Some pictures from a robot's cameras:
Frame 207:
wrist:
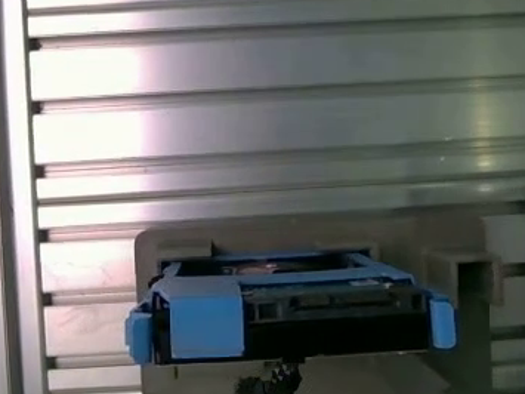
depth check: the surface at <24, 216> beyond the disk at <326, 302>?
yes

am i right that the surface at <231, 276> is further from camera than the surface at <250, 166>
no

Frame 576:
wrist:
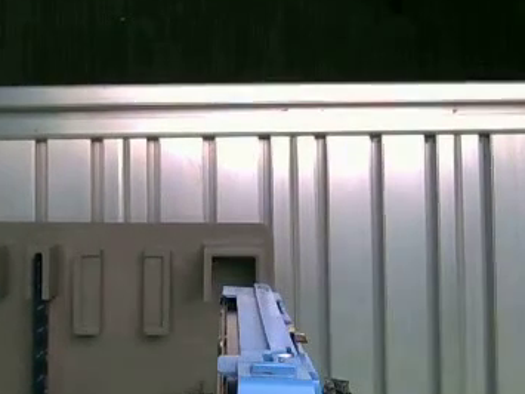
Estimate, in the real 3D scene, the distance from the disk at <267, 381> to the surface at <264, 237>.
27.1 cm

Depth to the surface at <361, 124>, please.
42.2 cm

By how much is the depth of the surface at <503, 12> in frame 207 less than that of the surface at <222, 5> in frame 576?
83.7 cm

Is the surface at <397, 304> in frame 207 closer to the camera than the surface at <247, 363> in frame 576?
no

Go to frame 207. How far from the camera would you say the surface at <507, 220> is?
37.9 cm

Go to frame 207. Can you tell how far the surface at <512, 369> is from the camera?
38.2 cm

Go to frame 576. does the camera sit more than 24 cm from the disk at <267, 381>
no

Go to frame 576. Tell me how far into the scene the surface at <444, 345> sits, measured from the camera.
42.9 cm

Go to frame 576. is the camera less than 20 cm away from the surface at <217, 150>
no

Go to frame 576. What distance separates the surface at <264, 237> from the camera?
41.1 cm

